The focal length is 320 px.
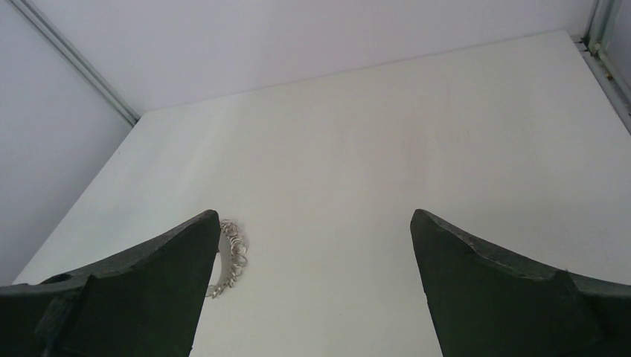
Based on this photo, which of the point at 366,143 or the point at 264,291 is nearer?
the point at 264,291

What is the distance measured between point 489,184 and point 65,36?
3.437 ft

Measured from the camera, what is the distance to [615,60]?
21.36 inches

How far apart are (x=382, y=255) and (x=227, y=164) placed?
0.39 m

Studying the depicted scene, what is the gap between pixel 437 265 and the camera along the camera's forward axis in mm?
119

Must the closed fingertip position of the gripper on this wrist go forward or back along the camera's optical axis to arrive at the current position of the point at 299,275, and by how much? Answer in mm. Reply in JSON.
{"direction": "forward", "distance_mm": 306}

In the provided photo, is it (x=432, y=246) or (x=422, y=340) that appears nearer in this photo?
(x=432, y=246)

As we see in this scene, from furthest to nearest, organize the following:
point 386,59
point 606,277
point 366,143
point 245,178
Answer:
point 386,59 → point 245,178 → point 366,143 → point 606,277

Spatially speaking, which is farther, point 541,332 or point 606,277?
point 606,277

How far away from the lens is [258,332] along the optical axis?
1.384 feet

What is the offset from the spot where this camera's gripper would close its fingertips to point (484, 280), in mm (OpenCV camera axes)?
(47, 10, -63)

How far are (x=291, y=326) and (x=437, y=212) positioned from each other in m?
0.25

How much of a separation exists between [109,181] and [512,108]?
893 mm

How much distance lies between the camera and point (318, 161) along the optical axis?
592 millimetres

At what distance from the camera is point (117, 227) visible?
2.173ft

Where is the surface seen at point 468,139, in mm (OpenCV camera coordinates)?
(241, -63, 513)

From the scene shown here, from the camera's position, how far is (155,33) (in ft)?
2.54

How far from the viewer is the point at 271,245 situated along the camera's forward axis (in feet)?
1.66

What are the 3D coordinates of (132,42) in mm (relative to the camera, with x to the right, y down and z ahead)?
(-472, -347, 802)

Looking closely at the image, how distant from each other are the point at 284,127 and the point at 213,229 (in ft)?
1.87

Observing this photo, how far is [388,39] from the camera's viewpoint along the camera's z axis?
26.93 inches

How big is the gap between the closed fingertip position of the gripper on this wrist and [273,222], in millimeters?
395

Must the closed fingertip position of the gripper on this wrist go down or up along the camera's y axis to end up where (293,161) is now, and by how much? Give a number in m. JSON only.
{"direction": "up", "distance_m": 0.051}

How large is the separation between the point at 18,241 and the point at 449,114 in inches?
38.19

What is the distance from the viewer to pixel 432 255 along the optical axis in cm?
12.4

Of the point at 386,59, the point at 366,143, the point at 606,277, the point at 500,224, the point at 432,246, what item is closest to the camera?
the point at 432,246

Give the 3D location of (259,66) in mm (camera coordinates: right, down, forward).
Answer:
(-147, -278, 792)
